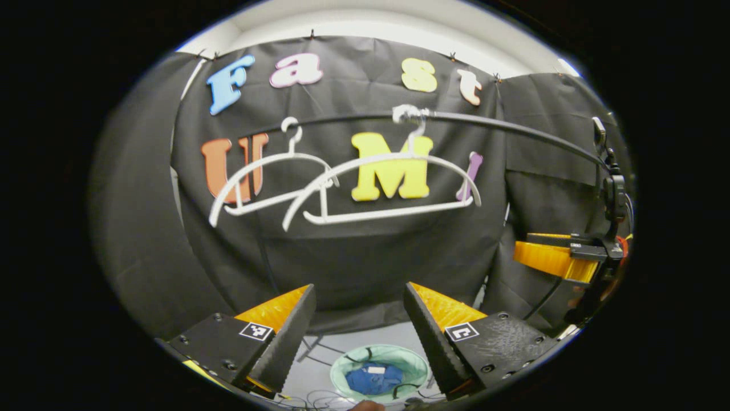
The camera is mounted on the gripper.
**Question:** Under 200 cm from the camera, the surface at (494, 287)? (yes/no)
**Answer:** yes

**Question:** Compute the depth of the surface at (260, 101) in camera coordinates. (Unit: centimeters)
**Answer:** 47.1 cm

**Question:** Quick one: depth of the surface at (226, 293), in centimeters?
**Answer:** 64.4 cm

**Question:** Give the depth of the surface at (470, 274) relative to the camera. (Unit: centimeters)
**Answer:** 88.4 cm

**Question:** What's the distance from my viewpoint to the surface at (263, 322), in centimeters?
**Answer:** 7.5 cm

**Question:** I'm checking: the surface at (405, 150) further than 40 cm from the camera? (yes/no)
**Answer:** yes

